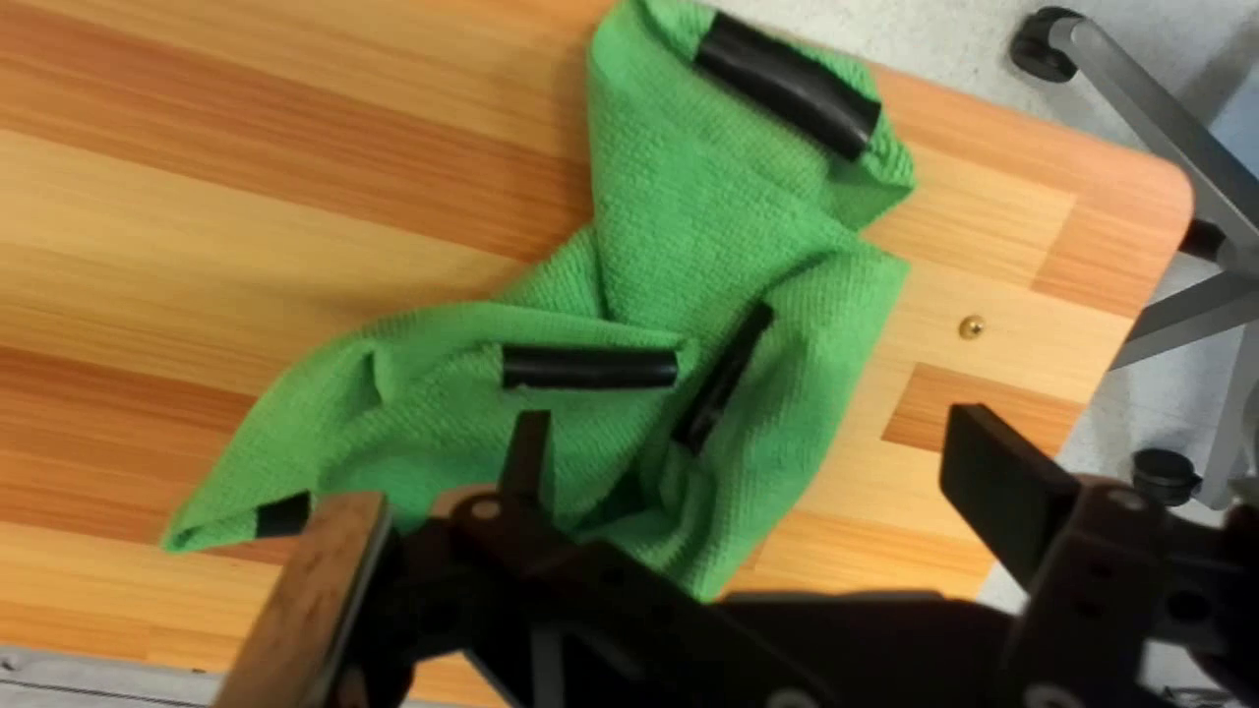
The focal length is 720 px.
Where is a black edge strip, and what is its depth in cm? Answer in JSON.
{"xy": [749, 60], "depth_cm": 18.8}
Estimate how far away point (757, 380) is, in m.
0.209
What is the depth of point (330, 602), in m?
0.094
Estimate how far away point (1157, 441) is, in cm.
101.4
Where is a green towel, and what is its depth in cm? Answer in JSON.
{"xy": [736, 207], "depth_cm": 19.7}
